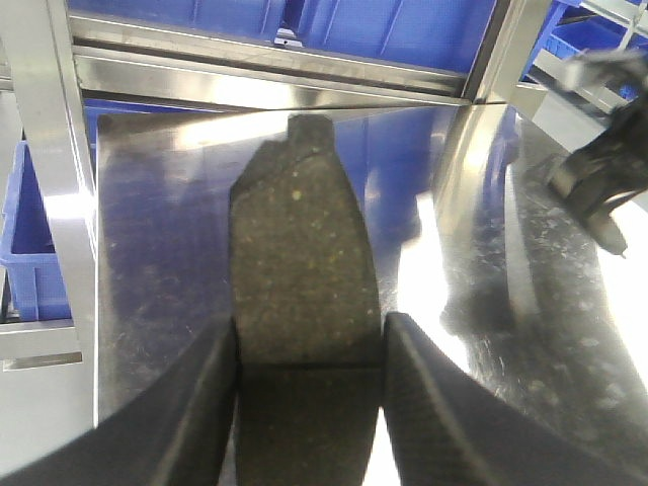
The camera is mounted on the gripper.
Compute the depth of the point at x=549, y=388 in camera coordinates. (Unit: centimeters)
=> ~38.0 cm
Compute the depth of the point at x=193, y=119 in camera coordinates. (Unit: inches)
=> ~24.0 in
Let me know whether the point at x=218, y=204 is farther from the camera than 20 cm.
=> Yes
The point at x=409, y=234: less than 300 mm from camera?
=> No
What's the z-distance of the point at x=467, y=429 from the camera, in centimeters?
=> ~7.0 cm
